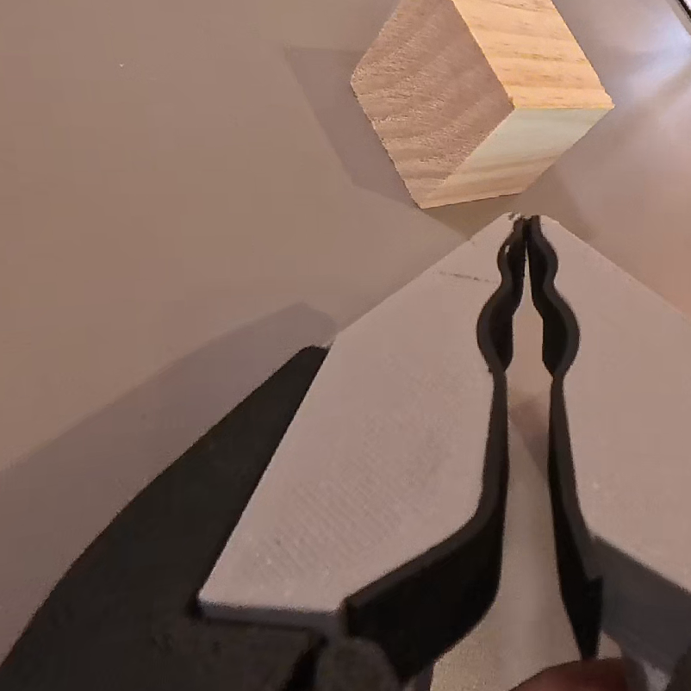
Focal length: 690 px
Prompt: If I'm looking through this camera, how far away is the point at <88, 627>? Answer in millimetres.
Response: 73 millimetres

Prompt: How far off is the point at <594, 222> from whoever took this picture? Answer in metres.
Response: 0.25 metres

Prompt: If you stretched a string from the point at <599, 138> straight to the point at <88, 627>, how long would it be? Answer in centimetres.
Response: 28 centimetres

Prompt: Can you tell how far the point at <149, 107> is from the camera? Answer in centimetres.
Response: 19 centimetres

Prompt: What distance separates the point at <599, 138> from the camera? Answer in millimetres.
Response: 283 millimetres

